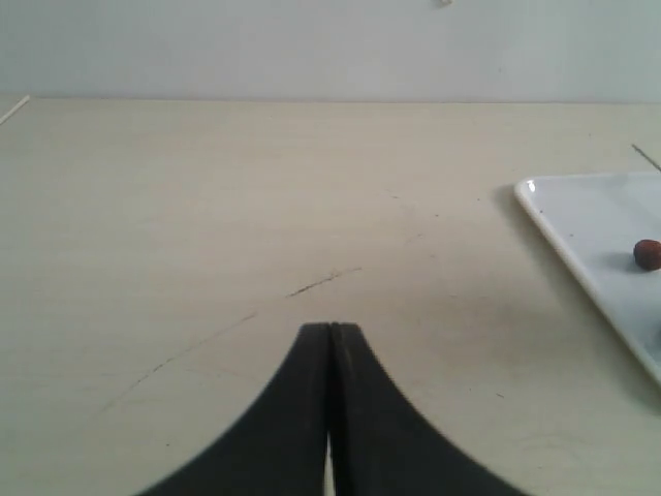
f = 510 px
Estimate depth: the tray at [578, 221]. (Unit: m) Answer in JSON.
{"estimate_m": 0.454}
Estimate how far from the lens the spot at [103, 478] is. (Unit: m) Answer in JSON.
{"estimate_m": 0.261}
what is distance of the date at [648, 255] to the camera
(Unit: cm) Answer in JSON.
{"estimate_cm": 39.8}
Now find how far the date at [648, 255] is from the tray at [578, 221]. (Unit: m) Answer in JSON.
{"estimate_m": 0.068}
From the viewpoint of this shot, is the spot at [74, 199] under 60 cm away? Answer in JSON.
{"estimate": true}
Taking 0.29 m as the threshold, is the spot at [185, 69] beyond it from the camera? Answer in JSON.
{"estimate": true}
